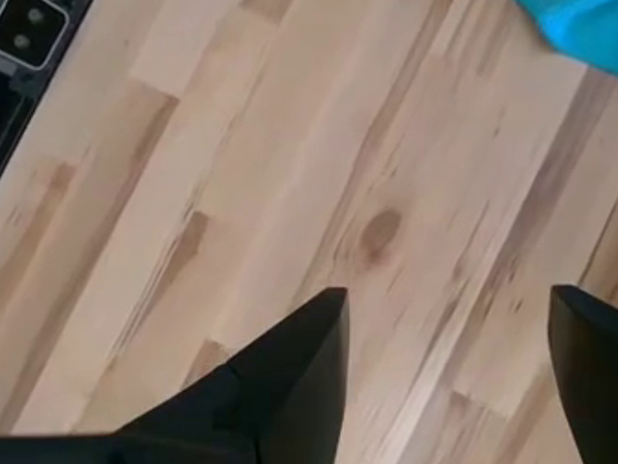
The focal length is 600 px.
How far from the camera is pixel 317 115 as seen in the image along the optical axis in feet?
1.178

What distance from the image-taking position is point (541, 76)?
317mm

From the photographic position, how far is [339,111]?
0.355m

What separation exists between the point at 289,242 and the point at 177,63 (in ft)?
0.458

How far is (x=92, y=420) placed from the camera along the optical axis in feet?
1.289

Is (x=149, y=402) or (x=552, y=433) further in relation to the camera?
(x=149, y=402)

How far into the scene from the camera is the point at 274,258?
36.0 cm

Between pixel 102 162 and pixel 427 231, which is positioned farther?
pixel 102 162

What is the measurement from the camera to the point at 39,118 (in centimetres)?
42.4

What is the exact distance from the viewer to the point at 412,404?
1.069 feet

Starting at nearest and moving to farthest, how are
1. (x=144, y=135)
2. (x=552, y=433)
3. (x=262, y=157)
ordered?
1. (x=552, y=433)
2. (x=262, y=157)
3. (x=144, y=135)

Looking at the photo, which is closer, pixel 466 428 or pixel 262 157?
pixel 466 428

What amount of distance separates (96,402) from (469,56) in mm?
308

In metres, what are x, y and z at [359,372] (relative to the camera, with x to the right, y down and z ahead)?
(0.029, 0.079, 0.338)

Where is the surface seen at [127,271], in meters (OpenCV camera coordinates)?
(-0.110, 0.024, 0.392)

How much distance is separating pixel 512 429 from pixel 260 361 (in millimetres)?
271

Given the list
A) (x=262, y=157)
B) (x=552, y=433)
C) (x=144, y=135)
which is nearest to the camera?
(x=552, y=433)

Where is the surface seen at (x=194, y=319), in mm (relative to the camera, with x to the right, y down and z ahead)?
(-67, 52, 375)

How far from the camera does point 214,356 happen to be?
36.8 centimetres

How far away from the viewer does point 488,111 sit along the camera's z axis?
0.325 meters

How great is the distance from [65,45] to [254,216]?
18.0 centimetres

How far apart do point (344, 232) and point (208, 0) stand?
17.7cm
